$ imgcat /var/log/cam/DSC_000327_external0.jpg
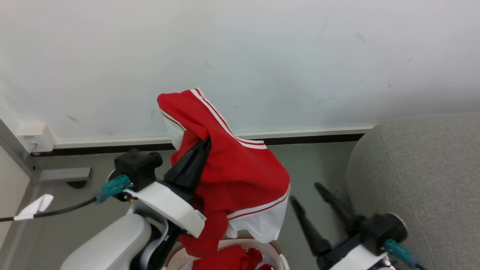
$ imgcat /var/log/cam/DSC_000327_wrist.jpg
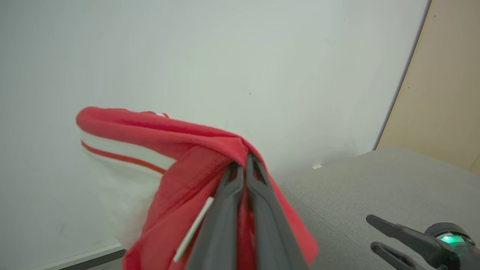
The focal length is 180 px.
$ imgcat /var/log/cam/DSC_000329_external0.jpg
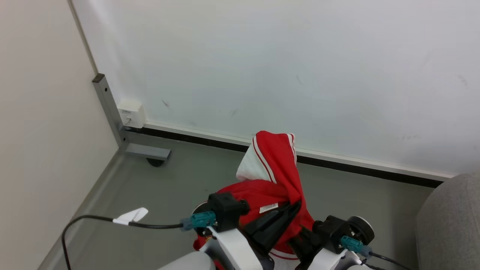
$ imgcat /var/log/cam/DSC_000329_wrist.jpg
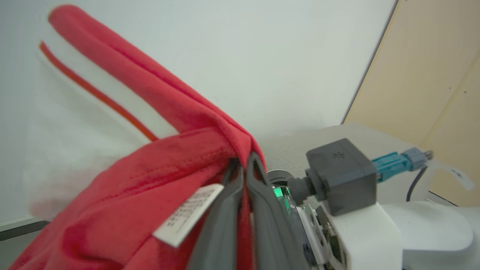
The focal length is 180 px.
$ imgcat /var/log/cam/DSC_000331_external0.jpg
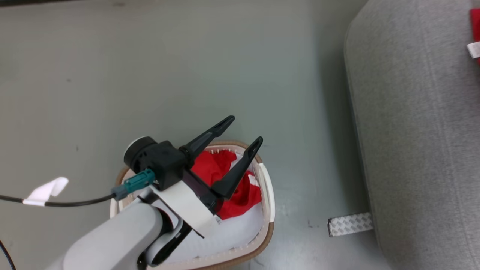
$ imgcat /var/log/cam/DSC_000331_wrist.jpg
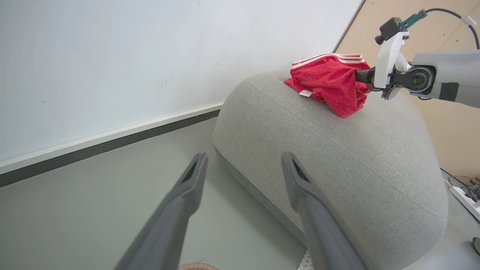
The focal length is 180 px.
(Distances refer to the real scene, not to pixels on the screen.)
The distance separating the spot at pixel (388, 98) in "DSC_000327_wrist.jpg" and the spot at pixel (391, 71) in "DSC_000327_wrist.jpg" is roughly 22.3 centimeters.
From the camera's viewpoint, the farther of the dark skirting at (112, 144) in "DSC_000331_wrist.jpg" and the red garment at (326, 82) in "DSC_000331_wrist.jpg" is the dark skirting.
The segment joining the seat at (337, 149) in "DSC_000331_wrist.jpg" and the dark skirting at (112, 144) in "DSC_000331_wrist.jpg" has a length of 60.8 centimeters.
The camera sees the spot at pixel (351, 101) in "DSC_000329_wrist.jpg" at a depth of 159.9 centimeters.
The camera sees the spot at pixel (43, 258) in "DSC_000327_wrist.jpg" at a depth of 49.5 centimeters.
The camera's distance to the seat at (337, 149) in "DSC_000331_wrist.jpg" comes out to 36.2 centimeters.
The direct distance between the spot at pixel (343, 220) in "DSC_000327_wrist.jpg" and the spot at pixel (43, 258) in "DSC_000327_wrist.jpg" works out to 87.8 centimeters.
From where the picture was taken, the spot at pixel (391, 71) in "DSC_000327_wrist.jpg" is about 123.6 centimeters away.
